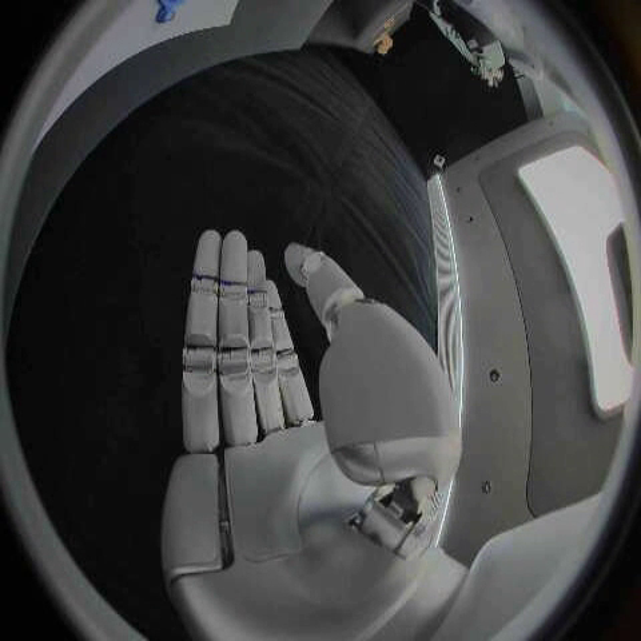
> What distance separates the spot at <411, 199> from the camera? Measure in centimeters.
152.9 cm
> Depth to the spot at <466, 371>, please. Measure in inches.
59.6 in
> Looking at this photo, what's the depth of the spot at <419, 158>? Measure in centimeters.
203.4 cm
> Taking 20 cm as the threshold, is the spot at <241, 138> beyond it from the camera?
yes
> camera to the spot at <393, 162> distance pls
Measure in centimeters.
134.0 cm
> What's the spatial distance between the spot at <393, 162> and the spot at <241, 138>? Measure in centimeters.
144.2 cm
